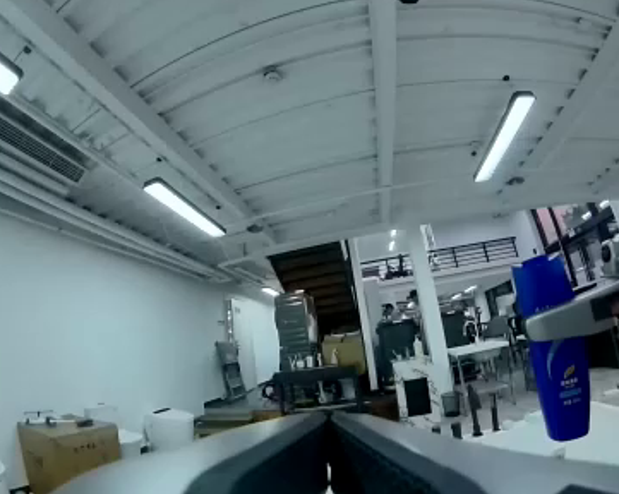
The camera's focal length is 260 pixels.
**How far does the bottle seen at (556, 350) lie from the point of view of this shot?**
0.16m

**Which is the more faraway one, point (371, 409) or point (549, 309)?**
Point (371, 409)

**From where this photo was taken, how far away is point (525, 192)?**
3.34m

**Which is nearer in depth, point (391, 280) or point (201, 337)?**
Point (201, 337)

